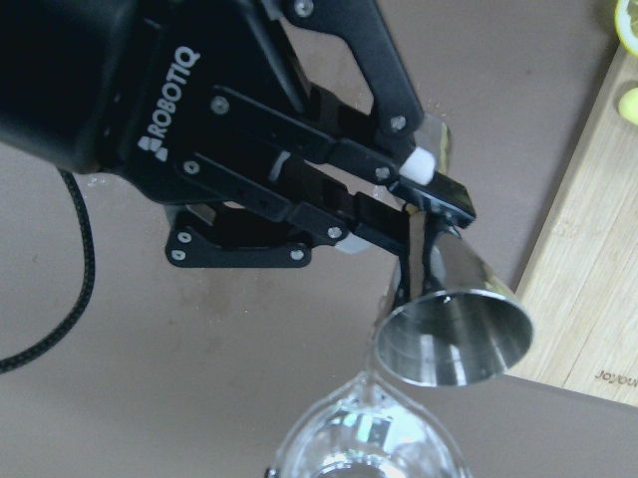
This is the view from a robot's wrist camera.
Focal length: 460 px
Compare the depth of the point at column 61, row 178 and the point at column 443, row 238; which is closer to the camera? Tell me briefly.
Should be the point at column 443, row 238.
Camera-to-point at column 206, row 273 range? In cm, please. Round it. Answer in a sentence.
Its depth is about 43 cm.
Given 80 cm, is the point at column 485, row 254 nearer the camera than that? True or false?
true
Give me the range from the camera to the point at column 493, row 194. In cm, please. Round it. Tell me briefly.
Somewhere near 37 cm.
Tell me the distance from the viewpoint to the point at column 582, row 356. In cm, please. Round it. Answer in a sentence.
It's roughly 39 cm from the lens.
